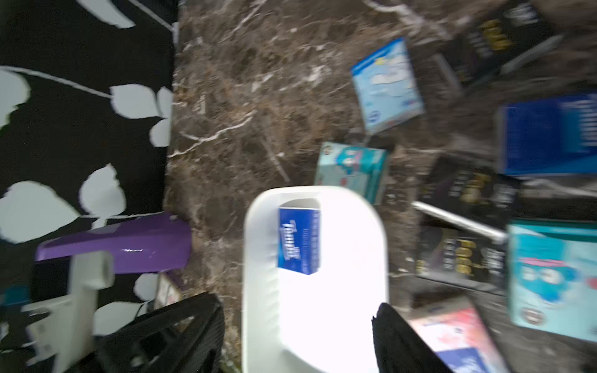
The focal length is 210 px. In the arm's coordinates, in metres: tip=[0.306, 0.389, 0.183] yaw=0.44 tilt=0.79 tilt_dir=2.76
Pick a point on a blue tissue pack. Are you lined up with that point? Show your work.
Blue tissue pack: at (384, 80)
Spot straight below the gripper: (382, 251)
Error right in the image: about 0.013 m
Error up in the image: about 0.167 m
Image right, in the arm's axes = (cos(yaw), sin(yaw)) = (cos(0.44), sin(0.44)) = (0.905, 0.426)
Image up, in the arm's axes = (-sin(yaw), cos(yaw)) = (-0.426, 0.905)
Move = error right * image right + error up * image up = 0.013 * (0.905, 0.426) + 0.167 * (-0.426, 0.905) = (-0.059, 0.157) m
Target = tip + move = (0.306, 0.389) + (-0.059, 0.157) = (0.247, 0.546) m
Distance to move = sqrt((-0.059)^2 + 0.157^2) = 0.168 m
Lined up (within 0.02 m)? 0.168 >= 0.02, so no
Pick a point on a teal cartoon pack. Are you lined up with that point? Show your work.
Teal cartoon pack: at (351, 167)
Spot straight below the gripper: (382, 251)
Error right in the image: about -0.023 m
Error up in the image: about 0.086 m
Image right, in the arm's axes = (cos(yaw), sin(yaw)) = (cos(0.44), sin(0.44)) = (0.905, 0.426)
Image up, in the arm's axes = (-sin(yaw), cos(yaw)) = (-0.426, 0.905)
Move = error right * image right + error up * image up = -0.023 * (0.905, 0.426) + 0.086 * (-0.426, 0.905) = (-0.057, 0.068) m
Target = tip + move = (0.306, 0.389) + (-0.057, 0.068) = (0.249, 0.457) m
Distance to move = sqrt((-0.057)^2 + 0.068^2) = 0.089 m
Lined up (within 0.02 m)? 0.089 >= 0.02, so no
